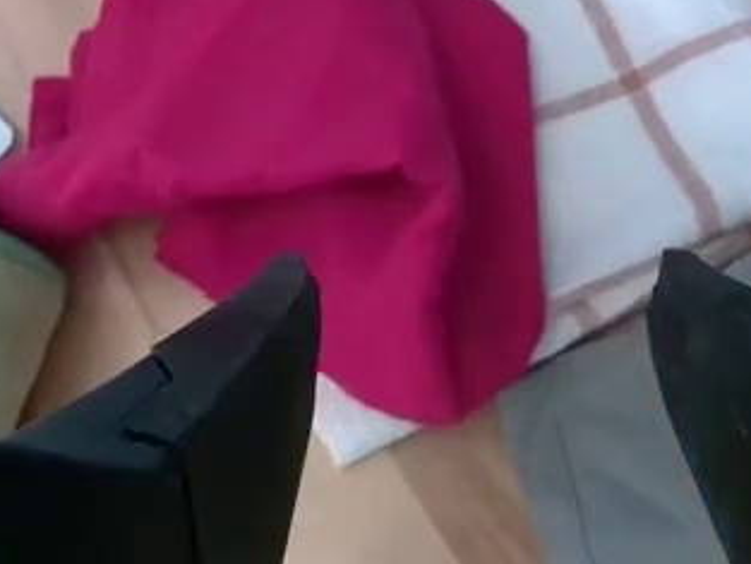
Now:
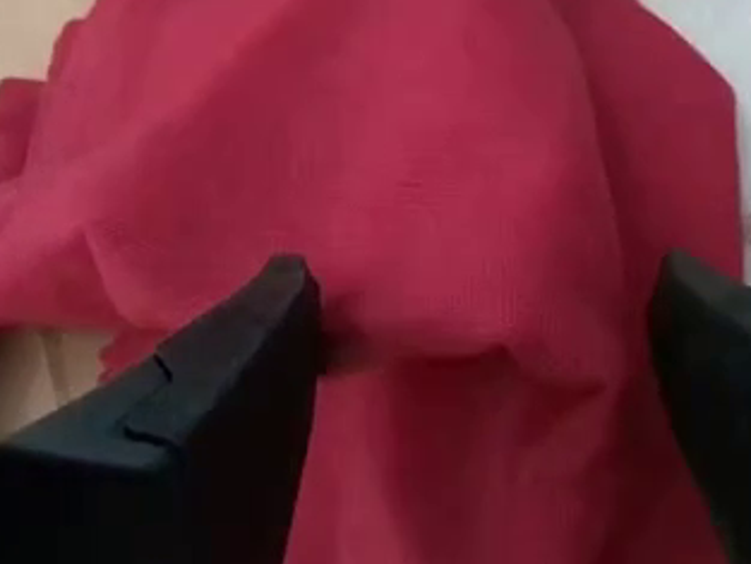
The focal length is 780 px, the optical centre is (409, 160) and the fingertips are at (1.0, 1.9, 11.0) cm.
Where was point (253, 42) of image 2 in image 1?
[215, 33]
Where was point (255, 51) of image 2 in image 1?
[217, 39]
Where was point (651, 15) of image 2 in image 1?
out of view
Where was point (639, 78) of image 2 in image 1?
[469, 33]
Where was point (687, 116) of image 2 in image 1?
[498, 52]
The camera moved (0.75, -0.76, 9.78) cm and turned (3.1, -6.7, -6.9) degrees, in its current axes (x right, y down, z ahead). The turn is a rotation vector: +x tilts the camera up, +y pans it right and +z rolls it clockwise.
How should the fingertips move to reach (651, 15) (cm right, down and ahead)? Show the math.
In image 1: out of view, so can't triangulate
Depth ≈ 16.4 cm
Right of the camera = (x - centre x) · depth / focal length = (651 - 409) · 16.4 / 780 = 5.1 cm
Down from the camera = (y - centre y) · depth / focal length = (15 - 160) · 16.4 / 780 = -3.0 cm
From the fingertips = (right, down, depth) - fingertips = (5.1, -3.0, 16.4) - (1.0, 1.9, 11.0) = (4.1, -4.9, 5.4) cm
Would the fingertips close on that exact spot? no
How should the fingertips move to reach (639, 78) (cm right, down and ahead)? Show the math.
In image 1: (469, 33)
Lens distortion: small
Without the rotation = (469, 33) rotated by (-3.1, 6.7, 6.9) degrees = (574, 88)
Disparity in x = 574 - 639 = -65 px
Pixels from centre = 574 - 409 = 165 px
Depth = (focal length · move right - pixels from centre · move ahead) / disparity = (780 · 0.75 - 165 · 9.78) / (-65) = (585 - 1613.7) / (-65) = -1028.7 / (-65) = 15.8 cm
Right of the camera = (x - centre x) · depth / focal length = (639 - 409) · 15.8 / 780 = 4.7 cm
Down from the camera = (y - centre y) · depth / focal length = (78 - 160) · 15.8 / 780 = -1.7 cm
From the fingertips = (right, down, depth) - fingertips = (4.7, -1.7, 15.8) - (1.0, 1.9, 11.0) = (3.7, -3.6, 4.8) cm
Would the fingertips close on that exact spot? no
